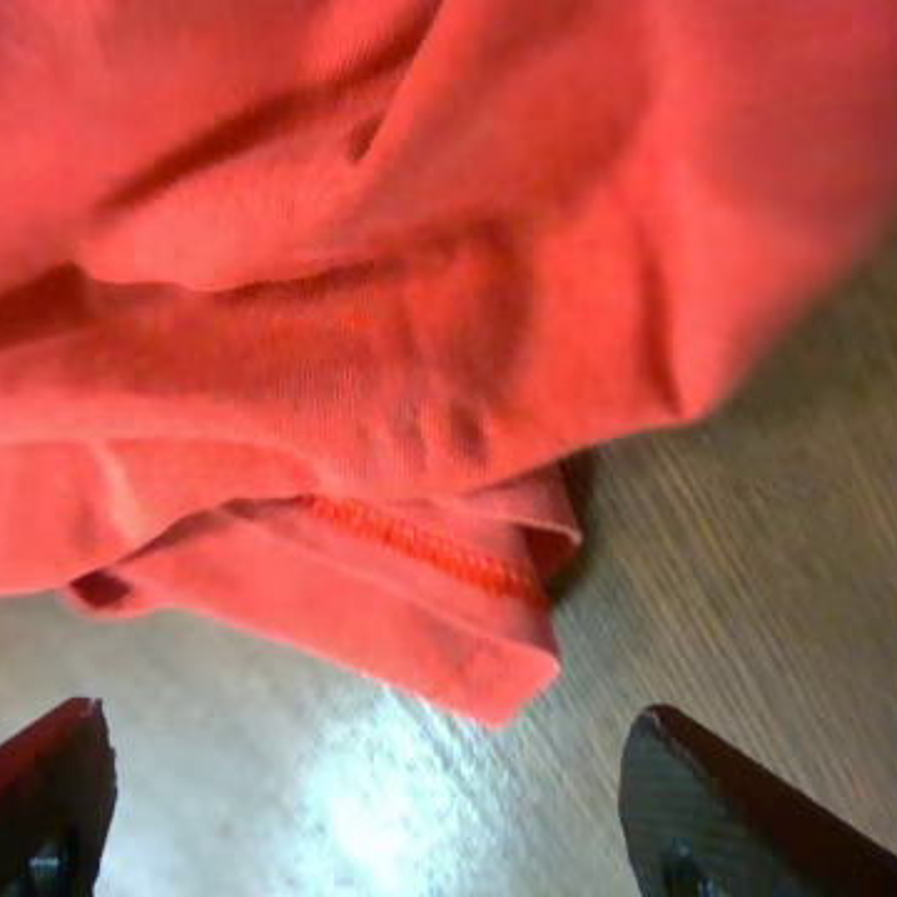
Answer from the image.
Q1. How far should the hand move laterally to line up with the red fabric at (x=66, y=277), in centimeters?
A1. 5.5 centimeters to the left

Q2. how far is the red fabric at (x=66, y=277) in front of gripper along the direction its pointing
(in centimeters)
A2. 7.3 centimeters

